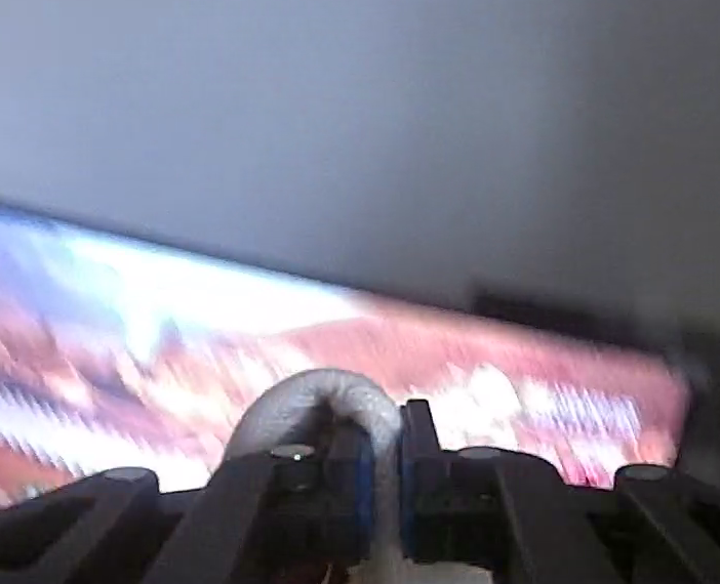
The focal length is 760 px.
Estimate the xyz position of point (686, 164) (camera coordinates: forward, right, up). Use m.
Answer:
(0.479, 0.220, 0.084)

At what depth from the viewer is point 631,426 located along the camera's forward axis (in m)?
0.394

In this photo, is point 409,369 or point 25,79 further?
point 25,79

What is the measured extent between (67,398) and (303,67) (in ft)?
0.942

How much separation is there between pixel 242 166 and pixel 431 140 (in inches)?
5.56

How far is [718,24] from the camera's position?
1.546ft

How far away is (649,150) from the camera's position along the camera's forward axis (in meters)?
0.487

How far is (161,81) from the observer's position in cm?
57.1

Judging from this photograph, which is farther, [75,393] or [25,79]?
[25,79]

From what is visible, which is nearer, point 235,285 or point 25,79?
point 235,285

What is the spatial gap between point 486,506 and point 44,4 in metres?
0.641

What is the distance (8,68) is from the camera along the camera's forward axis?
0.602 m

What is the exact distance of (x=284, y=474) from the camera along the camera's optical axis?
91 millimetres

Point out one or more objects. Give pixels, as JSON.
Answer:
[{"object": "vest", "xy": [326, 399]}]

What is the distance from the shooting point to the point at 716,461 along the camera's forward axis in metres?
0.403

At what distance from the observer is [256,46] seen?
553mm

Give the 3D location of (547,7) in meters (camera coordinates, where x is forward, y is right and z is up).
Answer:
(0.502, 0.131, 0.199)

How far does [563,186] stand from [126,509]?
18.30 inches
